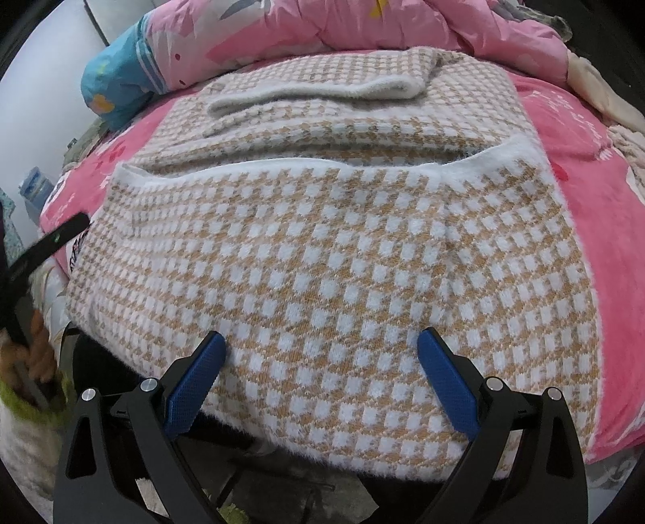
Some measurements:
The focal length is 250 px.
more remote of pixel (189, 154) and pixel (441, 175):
pixel (189, 154)
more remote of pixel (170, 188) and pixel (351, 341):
pixel (170, 188)
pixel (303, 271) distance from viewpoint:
12 centimetres
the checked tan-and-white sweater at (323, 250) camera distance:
12 centimetres
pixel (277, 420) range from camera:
10 centimetres
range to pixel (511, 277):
10 centimetres
